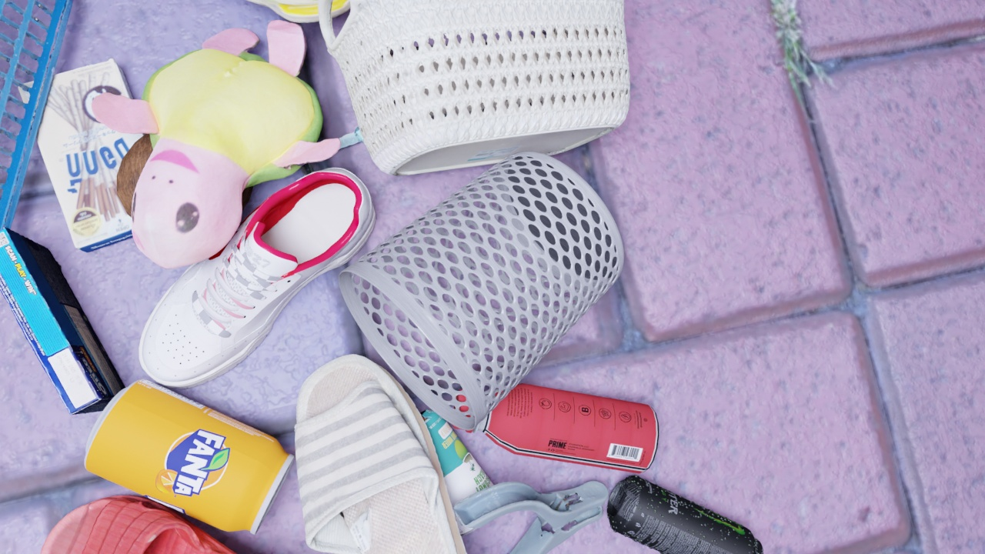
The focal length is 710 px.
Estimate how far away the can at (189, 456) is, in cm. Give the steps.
Edges: (100, 415), (275, 493)
Actual span across the view ~ 15.3 cm
Span in the image = sqrt((275 - 100)**2 + (493 - 415)**2) = 192 px
Distance = focal length * actual span / span in the image = 710 * 15.3 / 192 = 56.6 cm
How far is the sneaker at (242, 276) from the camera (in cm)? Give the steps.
Edges: (148, 376), (357, 177)
Actual span across the view ~ 23.6 cm
Span in the image = sqrt((357 - 148)**2 + (376 - 177)**2) = 289 px
Distance = focal length * actual span / span in the image = 710 * 23.6 / 289 = 58.0 cm
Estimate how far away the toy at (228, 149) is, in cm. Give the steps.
Edges: (128, 212), (338, 139)
Actual span across the view ~ 17.7 cm
Span in the image = sqrt((338 - 128)**2 + (212 - 139)**2) = 222 px
Distance = focal length * actual span / span in the image = 710 * 17.7 / 222 = 56.6 cm
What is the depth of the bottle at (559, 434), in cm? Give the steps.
Edges: (481, 423), (655, 452)
Actual span across the view ~ 15.6 cm
Span in the image = sqrt((655 - 481)**2 + (452 - 423)**2) = 176 px
Distance = focal length * actual span / span in the image = 710 * 15.6 / 176 = 62.9 cm
